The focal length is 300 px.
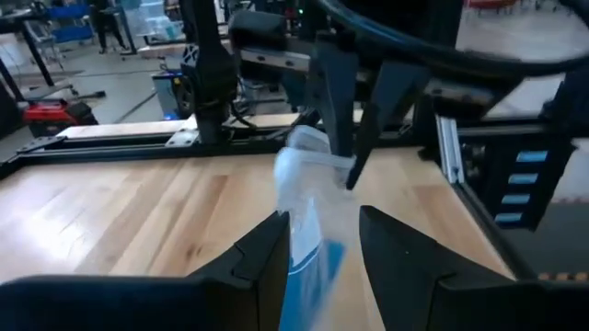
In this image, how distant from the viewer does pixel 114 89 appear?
3753 millimetres

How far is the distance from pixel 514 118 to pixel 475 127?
0.251 feet

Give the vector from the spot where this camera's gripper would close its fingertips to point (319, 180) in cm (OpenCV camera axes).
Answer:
(0.3, -1.2, 5.7)

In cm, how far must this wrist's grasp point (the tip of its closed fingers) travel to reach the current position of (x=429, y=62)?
12.7

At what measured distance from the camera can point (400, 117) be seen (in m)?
0.198

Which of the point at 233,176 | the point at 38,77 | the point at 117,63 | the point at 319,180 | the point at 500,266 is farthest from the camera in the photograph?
the point at 117,63

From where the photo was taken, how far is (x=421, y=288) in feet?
0.208

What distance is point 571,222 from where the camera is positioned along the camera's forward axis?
1268mm

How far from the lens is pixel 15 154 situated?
554mm

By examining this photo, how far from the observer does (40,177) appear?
50.9 centimetres

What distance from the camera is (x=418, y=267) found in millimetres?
64

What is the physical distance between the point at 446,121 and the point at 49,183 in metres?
0.641

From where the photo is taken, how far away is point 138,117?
114.59 inches

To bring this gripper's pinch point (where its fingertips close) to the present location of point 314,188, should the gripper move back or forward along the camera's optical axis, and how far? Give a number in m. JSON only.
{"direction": "forward", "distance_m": 0.055}

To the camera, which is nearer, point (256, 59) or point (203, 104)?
point (256, 59)

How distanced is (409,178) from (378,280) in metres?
0.373

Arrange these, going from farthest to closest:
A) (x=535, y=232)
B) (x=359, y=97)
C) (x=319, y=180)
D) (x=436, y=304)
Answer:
1. (x=535, y=232)
2. (x=359, y=97)
3. (x=319, y=180)
4. (x=436, y=304)

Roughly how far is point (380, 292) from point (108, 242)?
378 mm

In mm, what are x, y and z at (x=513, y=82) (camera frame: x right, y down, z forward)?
(133, -53, 181)

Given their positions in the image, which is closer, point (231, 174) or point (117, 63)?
point (231, 174)

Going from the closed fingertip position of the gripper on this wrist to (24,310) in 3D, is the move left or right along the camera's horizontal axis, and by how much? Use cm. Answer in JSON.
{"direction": "left", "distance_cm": 4.2}

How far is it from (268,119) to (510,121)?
0.454 m

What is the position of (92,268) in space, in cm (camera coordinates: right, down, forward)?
(-22.5, 11.2, 32.6)

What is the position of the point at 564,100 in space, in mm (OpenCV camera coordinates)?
(440, -110, 484)

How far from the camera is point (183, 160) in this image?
52.7cm

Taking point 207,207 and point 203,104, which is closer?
point 207,207

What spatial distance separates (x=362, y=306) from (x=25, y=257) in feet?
1.269
